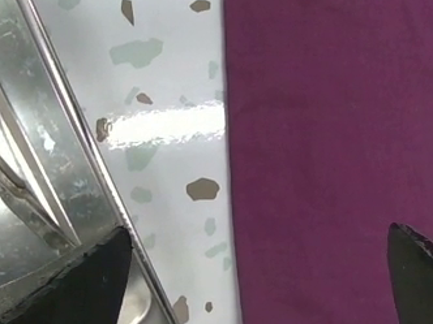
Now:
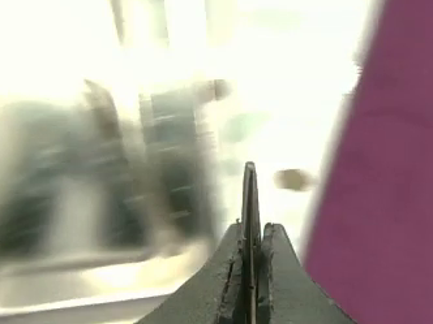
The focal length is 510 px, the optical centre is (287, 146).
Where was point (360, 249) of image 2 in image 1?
[284, 234]
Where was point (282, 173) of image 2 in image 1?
[191, 186]
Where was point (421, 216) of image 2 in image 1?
[327, 187]
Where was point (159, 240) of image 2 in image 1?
hidden
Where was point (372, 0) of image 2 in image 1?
[214, 11]
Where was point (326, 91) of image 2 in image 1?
[202, 101]
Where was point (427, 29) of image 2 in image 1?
[270, 22]
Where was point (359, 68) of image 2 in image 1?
[224, 72]
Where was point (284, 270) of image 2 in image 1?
on the gripper
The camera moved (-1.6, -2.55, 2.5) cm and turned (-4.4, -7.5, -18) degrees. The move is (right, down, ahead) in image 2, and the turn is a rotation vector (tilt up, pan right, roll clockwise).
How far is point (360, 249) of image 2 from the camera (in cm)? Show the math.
In image 1: (284, 234)
Lens distortion: small
Corrected for the turn = (284, 234) rotated by (4.4, 7.5, 18) degrees = (329, 200)
Parallax in y = 200 - 249 = -49 px
Pixels from centre = 200 - 146 = 54 px
Depth = (focal length × move down - pixels from centre × move ahead) / parallax = (510 × (-2.55) - 54 × 2.5) / (-49) = (-1300.5 - 135) / (-49) = -1435.5 / (-49) = 29.3 cm
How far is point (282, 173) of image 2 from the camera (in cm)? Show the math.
In image 1: (191, 186)
Lens distortion: small
Corrected for the turn = (191, 186) rotated by (4.4, 7.5, 18) degrees = (256, 126)
Parallax in y = 126 - 173 = -47 px
Pixels from centre = 126 - 146 = -20 px
Depth = (focal length × move down - pixels from centre × move ahead) / parallax = (510 × (-2.55) - (-20) × 2.5) / (-47) = (-1300.5 - (-50)) / (-47) = -1250.5 / (-47) = 26.6 cm
